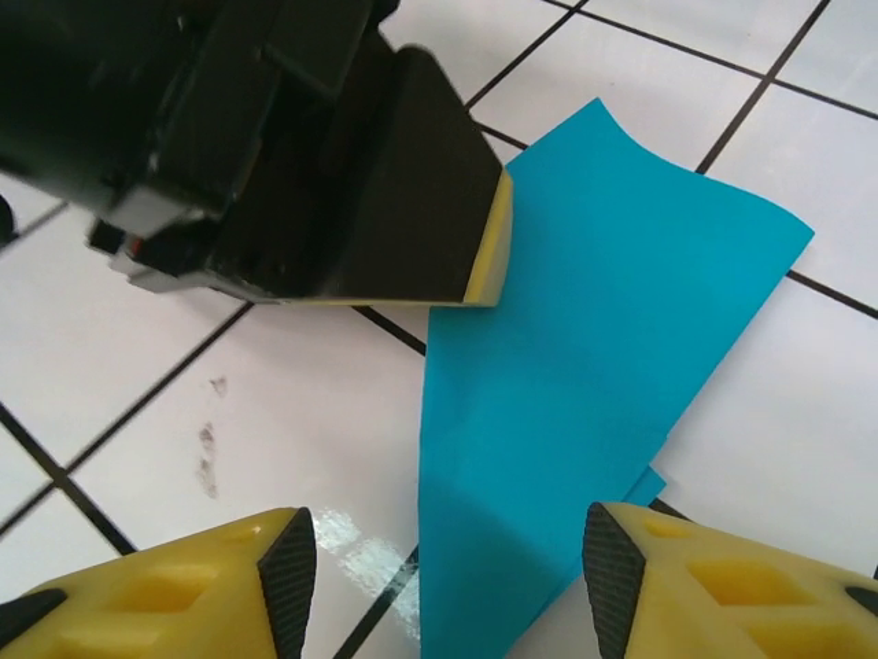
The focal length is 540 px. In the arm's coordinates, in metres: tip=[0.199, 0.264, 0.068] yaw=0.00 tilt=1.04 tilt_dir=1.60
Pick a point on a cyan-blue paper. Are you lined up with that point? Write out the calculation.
Cyan-blue paper: at (645, 261)
Spot straight below the gripper: (459, 585)
Offset right in the image ≈ 0.068 m
Offset up in the image ≈ 0.102 m
Image right, in the arm's axes = (cos(yaw), sin(yaw)) = (cos(0.00), sin(0.00)) = (1.000, 0.000)
Image up, in the arm's axes = (-sin(yaw), cos(yaw)) = (0.000, 1.000)
Move = offset right × image right + offset up × image up = 0.068 × (1.000, 0.000) + 0.102 × (0.000, 1.000) = (0.068, 0.102) m
Goal = tip + move = (0.199, 0.264) + (0.068, 0.102) = (0.267, 0.366) m
Length of the move = √(0.068² + 0.102²) = 0.123 m
Lined up (within 0.02 m)? 0.123 ≥ 0.02, so no
